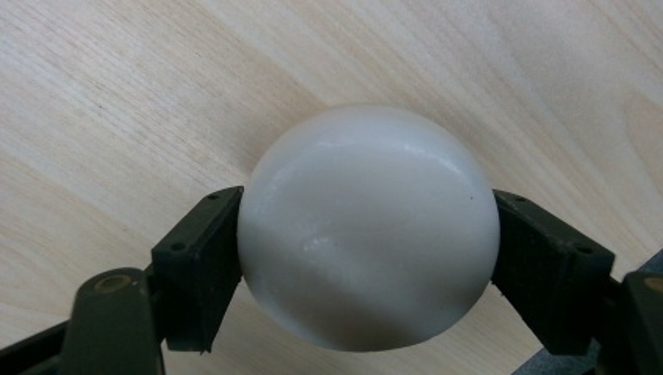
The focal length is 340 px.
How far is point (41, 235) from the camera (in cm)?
13.4
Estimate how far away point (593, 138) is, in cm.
12.3
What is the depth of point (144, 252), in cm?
13.7
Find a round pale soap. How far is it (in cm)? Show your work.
Location: (369, 224)
Edge pixels: (238, 228), (498, 228)
Apparent size = 498 - 238 = 260 px
True size ~ 6.1 cm
Distance = focal length * true size / apparent size = 340 * 6.1 / 260 = 8.0 cm
